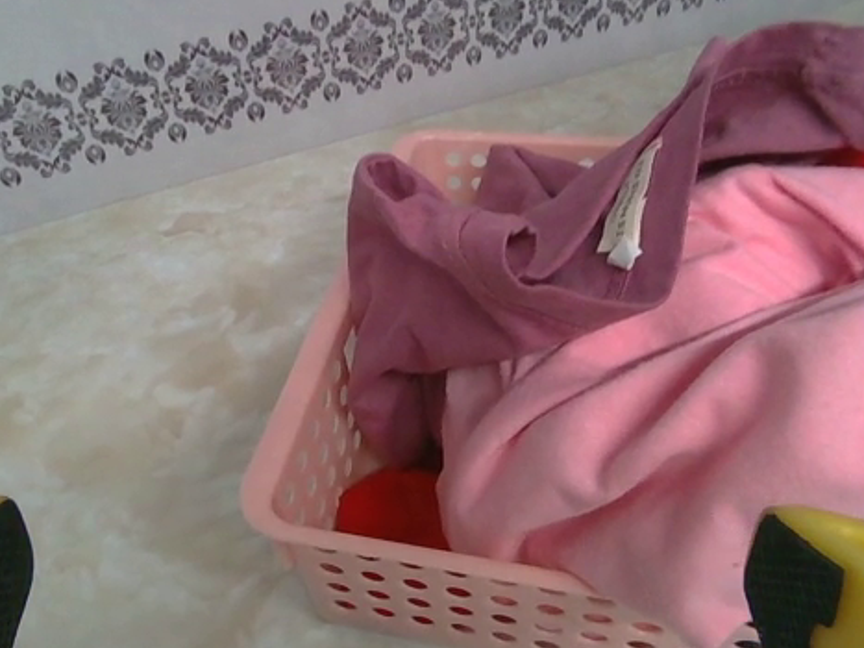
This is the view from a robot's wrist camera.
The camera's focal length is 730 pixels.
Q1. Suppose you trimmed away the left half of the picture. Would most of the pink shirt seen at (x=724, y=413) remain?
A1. Yes.

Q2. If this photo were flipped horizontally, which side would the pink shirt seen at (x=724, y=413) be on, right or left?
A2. Left.

